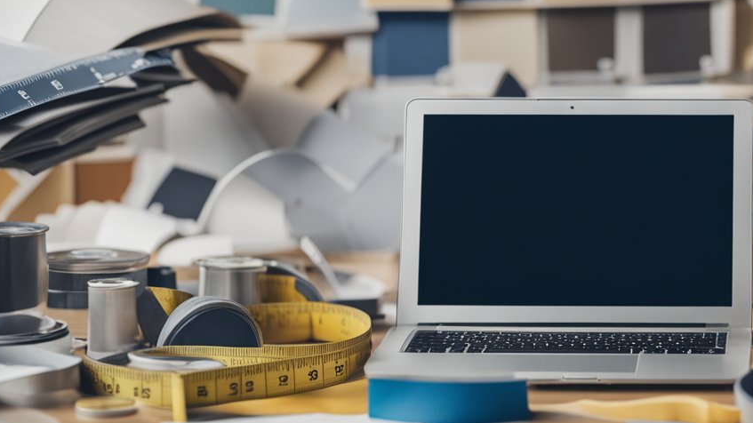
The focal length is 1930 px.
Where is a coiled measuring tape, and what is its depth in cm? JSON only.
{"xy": [254, 369], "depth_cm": 162.7}
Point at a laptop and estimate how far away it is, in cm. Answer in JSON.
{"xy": [574, 242], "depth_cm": 174.8}
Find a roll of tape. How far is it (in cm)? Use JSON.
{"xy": [448, 401], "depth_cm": 155.0}
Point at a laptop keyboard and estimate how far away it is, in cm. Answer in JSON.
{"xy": [566, 341], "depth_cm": 170.8}
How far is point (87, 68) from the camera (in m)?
2.15
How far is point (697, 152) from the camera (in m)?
1.75
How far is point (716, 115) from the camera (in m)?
1.76
